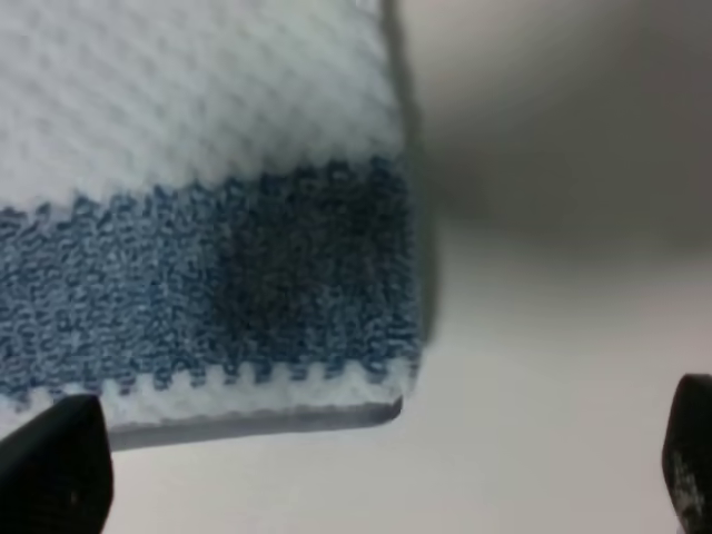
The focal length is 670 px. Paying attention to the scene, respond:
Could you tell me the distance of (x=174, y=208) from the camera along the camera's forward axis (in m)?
0.149

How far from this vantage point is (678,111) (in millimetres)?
161

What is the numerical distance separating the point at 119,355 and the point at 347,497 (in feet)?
0.225

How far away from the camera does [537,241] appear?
16.6cm

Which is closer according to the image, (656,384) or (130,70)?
(130,70)

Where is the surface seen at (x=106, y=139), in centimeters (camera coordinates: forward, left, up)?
(14.7, 5.5, 2.9)

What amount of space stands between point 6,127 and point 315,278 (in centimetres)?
7.3

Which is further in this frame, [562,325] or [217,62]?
[562,325]

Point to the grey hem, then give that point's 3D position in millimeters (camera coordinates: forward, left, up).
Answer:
[256, 421], at (156, 24, -34)

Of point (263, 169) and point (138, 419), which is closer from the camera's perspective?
point (138, 419)

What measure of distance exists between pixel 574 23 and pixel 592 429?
0.101 m

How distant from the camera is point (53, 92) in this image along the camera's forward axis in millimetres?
145

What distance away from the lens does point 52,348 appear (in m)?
0.155

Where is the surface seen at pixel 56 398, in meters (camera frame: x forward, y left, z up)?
(0.157, 0.071, -0.029)

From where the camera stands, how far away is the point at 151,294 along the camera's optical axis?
0.153 m

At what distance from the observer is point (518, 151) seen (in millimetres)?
160

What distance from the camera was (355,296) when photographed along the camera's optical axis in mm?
151
